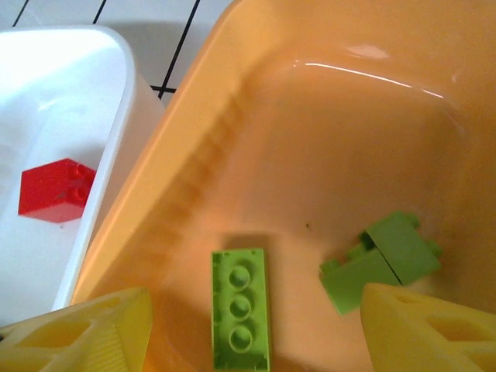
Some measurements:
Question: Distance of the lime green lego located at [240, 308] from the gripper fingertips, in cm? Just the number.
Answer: 8.3

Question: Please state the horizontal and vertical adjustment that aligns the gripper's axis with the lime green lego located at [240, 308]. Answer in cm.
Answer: left: 0.6, down: 6.3

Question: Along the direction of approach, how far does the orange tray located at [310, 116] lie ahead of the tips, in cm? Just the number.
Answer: 13.7

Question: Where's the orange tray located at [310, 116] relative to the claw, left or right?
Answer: right

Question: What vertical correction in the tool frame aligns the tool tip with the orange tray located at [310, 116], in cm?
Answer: up: 2.5

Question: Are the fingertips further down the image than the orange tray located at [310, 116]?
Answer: yes

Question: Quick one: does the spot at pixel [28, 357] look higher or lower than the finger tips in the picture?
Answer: lower

